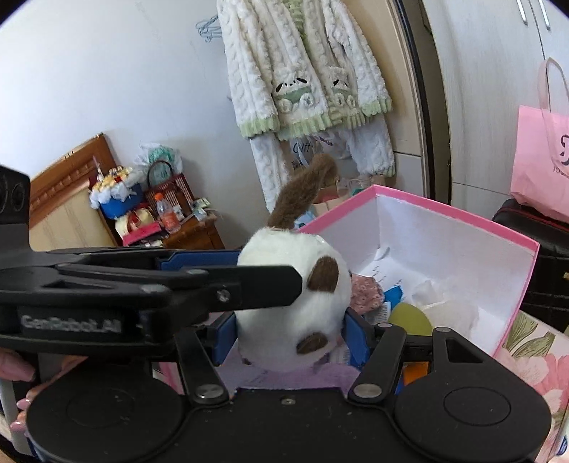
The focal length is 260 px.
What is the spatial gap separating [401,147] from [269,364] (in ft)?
3.64

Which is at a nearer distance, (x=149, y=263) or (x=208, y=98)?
(x=149, y=263)

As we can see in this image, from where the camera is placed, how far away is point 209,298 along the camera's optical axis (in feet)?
0.28

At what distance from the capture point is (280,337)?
11.8 centimetres

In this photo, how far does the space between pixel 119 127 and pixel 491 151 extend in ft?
4.98

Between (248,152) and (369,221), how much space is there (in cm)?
122.6

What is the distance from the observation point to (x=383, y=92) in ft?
2.67

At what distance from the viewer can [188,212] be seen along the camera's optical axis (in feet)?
3.70

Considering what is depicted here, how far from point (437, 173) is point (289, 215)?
106.1 centimetres

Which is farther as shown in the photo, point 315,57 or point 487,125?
point 315,57

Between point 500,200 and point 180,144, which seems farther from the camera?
point 180,144

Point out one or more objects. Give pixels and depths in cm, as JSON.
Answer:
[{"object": "floral pink cloth", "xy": [366, 290], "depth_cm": 24.7}]

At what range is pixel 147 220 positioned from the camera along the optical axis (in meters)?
1.07

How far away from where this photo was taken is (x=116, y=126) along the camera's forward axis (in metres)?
1.05

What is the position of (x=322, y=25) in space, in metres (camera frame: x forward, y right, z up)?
(0.725, 0.126, 0.726)

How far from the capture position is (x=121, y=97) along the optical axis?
1006mm

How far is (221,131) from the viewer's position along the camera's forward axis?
1.32m

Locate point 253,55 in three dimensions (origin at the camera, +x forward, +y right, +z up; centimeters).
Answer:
(69.0, -9.6, 53.9)
